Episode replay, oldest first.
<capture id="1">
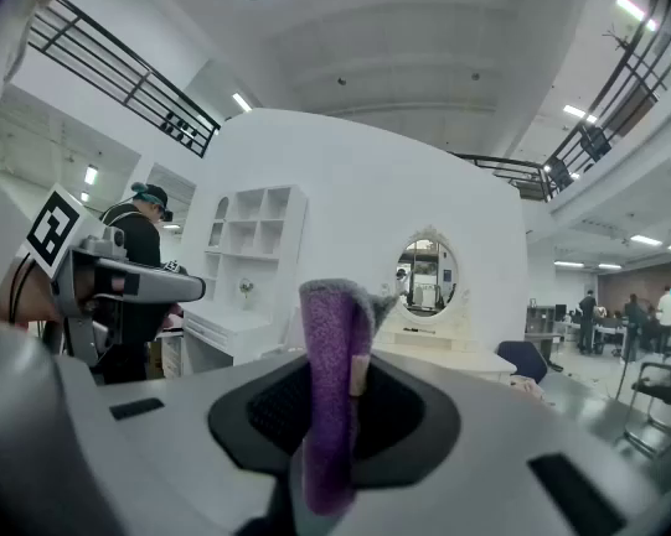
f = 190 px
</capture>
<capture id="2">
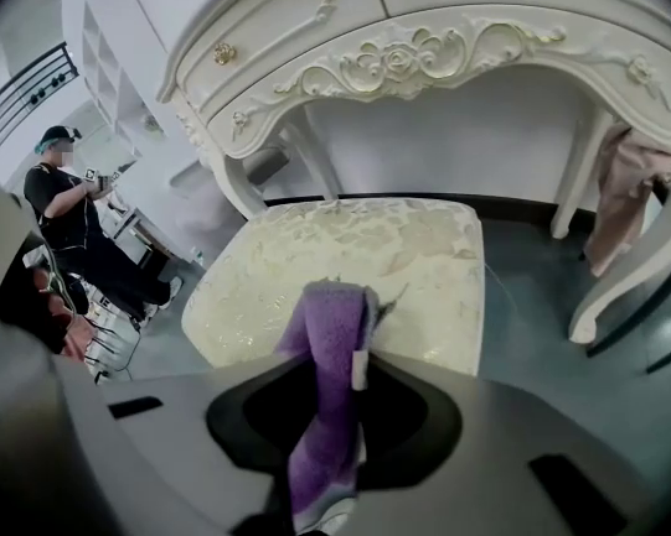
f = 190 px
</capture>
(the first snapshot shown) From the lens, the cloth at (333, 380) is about 0.08 meters away.
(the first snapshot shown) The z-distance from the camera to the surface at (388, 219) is 1.41 meters.
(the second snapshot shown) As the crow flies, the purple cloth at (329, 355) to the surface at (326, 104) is 0.75 meters.
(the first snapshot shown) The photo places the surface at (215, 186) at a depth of 2.18 meters.
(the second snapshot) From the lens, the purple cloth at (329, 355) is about 0.09 meters away.
